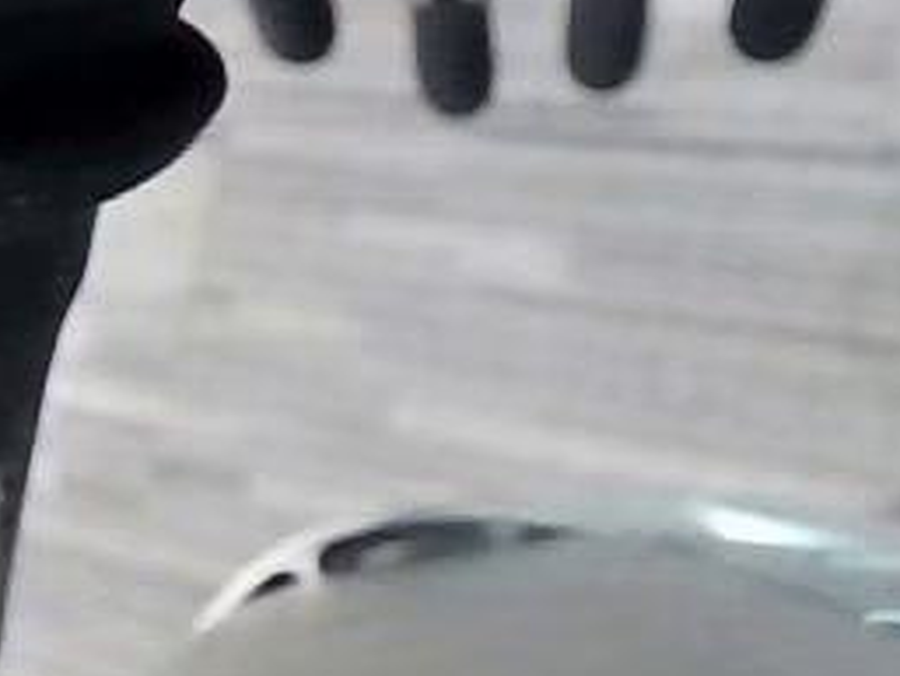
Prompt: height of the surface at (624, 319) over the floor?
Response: 0.0cm

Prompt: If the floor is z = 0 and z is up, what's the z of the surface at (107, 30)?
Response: 54.2cm

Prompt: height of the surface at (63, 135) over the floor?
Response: 54.2cm

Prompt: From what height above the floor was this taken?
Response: 58.6cm

